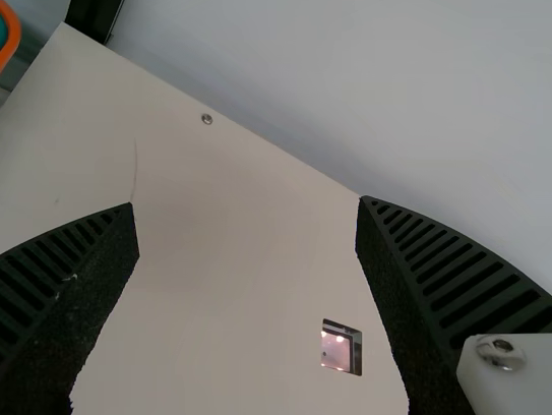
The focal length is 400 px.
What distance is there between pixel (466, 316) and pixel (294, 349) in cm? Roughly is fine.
35
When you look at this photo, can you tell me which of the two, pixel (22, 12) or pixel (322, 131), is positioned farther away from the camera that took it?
pixel (322, 131)
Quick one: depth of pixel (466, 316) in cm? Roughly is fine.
8
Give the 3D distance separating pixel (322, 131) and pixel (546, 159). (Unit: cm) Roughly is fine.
31
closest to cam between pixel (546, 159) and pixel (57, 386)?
pixel (57, 386)
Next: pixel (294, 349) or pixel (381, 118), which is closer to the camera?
pixel (294, 349)
